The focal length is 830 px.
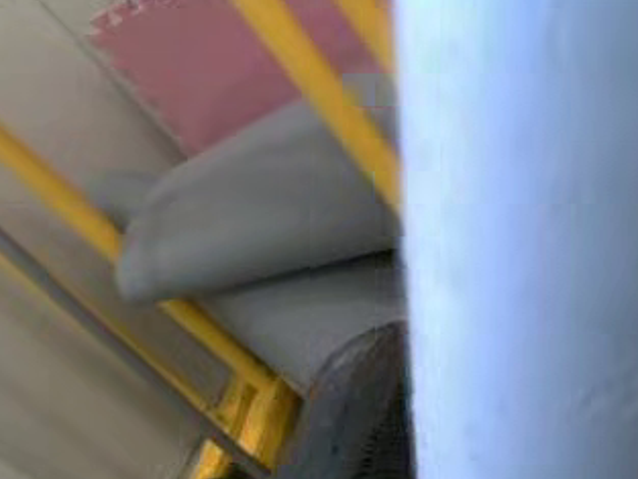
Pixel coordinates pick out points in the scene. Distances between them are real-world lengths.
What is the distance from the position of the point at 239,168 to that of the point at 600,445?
95.8 cm

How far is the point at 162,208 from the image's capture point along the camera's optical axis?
1057mm

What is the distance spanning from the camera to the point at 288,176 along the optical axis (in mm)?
953

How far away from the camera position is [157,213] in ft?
3.469

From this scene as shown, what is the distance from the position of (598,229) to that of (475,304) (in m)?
0.010

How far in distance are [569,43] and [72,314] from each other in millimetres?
937

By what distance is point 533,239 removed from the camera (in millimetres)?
50

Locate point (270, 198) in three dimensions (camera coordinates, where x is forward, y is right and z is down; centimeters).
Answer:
(96.2, -5.3, -4.5)

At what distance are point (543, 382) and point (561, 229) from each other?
0.011m

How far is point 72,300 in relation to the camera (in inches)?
36.74

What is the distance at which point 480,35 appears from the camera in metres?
0.047

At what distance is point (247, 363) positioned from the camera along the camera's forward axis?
47.75 inches

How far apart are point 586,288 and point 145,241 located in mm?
1015

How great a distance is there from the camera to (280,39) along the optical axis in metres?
0.776

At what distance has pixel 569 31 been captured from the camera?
0.145 feet

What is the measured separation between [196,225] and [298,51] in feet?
0.980

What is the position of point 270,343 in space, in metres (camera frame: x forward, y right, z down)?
(1.053, -0.059, 0.131)

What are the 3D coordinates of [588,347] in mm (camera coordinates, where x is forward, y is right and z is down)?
(51, 17, 7)
